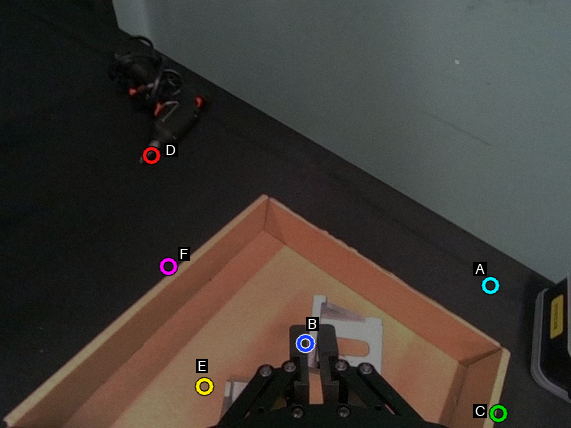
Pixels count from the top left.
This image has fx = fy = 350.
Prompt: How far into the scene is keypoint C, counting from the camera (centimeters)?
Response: 23.7 centimeters

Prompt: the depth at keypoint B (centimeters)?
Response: 14.8 centimeters

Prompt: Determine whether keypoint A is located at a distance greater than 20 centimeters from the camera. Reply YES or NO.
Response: YES

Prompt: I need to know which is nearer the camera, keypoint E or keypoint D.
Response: keypoint E

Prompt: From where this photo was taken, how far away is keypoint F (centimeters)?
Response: 26.8 centimeters

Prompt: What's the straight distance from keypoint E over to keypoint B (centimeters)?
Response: 10.4 centimeters

